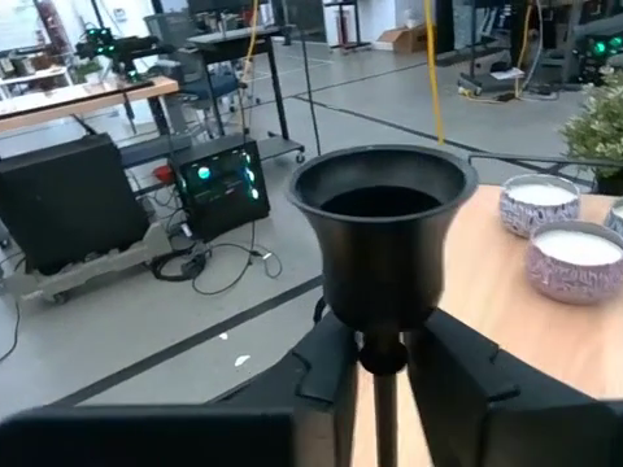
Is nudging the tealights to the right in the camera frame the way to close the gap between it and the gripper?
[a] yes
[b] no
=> b
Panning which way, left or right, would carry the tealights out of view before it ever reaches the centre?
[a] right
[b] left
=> b
